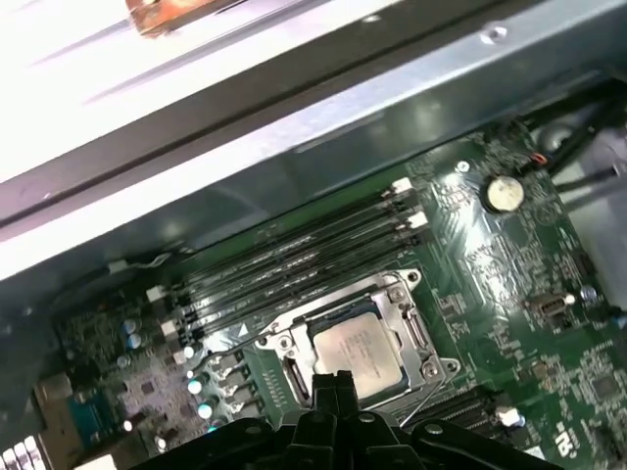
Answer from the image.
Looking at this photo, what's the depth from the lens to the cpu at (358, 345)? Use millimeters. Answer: 215 mm.
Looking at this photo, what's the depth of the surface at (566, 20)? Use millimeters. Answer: 77 mm.
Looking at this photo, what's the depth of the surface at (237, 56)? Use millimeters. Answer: 257 mm.
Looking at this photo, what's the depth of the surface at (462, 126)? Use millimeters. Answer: 206 mm.
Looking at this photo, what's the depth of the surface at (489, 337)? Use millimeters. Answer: 221 mm.
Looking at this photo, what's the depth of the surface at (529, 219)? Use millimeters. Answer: 222 mm.
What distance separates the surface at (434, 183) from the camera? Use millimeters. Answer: 225 mm.
